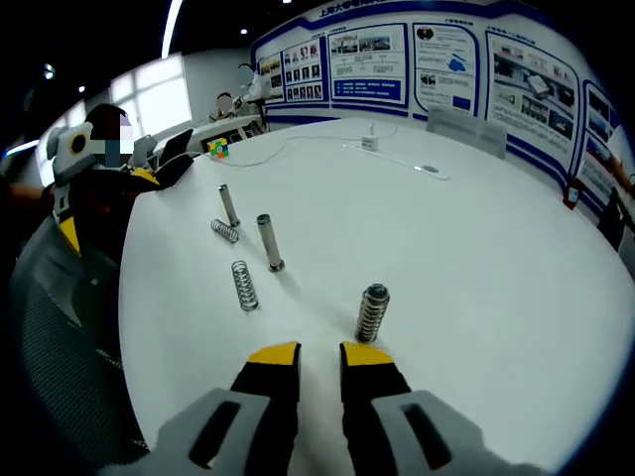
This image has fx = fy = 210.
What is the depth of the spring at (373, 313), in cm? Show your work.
Real size ≈ 1.4 cm
Edges: (359, 310), (383, 315)
Apparent size = √((383 − 359)² + (315 − 310)²) = 25 px
Distance = focal length × real size ÷ apparent size = 210 × 1.4 ÷ 25 = 11.8 cm
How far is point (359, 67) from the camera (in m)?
1.773
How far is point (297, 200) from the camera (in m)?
0.299
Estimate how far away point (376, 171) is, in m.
0.377
